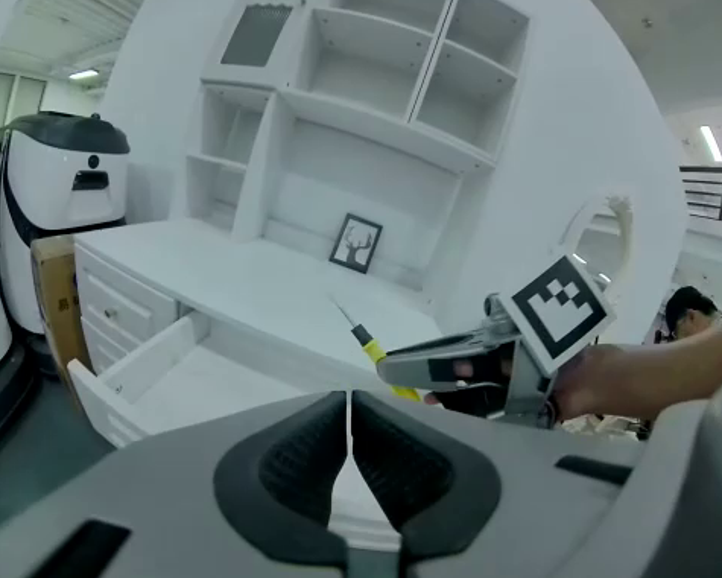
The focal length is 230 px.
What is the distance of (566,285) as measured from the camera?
12.4 centimetres

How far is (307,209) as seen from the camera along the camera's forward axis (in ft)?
3.037

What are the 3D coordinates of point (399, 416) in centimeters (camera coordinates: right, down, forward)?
(1.5, 4.9, 8.3)

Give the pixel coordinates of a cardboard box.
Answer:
[52,300]

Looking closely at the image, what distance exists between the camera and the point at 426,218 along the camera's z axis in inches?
36.74

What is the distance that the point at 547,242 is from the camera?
0.969 m

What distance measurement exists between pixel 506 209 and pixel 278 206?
1.024 meters

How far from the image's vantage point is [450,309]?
1.072 meters

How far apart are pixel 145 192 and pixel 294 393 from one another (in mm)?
1309

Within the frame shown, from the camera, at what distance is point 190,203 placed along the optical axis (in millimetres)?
749

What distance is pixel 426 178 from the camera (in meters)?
0.883

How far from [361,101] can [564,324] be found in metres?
1.032

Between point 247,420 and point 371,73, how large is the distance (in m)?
1.147

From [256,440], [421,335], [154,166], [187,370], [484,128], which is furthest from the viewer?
[154,166]

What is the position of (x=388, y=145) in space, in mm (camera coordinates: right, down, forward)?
(114, -579, 830)

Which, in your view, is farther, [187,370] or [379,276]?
[379,276]

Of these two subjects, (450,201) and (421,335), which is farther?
(450,201)

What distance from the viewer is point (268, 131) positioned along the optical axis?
63.7 centimetres
